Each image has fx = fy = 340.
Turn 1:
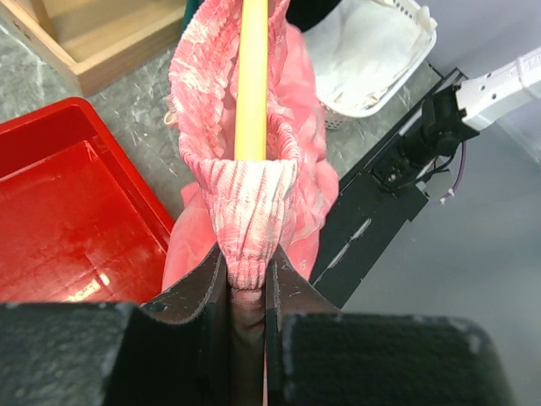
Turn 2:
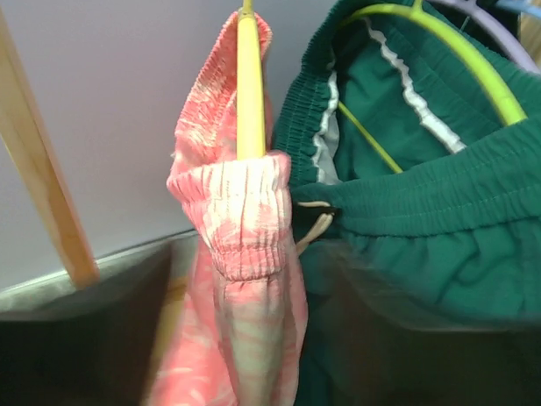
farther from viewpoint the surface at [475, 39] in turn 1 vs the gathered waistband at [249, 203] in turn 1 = The surface at [475, 39] in turn 1
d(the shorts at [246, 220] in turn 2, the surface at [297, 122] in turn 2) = 11.1 inches
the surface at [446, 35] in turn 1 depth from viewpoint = 29.5 inches
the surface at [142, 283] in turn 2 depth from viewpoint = 4.5 inches
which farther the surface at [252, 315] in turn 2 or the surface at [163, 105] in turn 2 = The surface at [163, 105] in turn 2
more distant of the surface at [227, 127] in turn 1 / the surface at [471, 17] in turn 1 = The surface at [471, 17] in turn 1
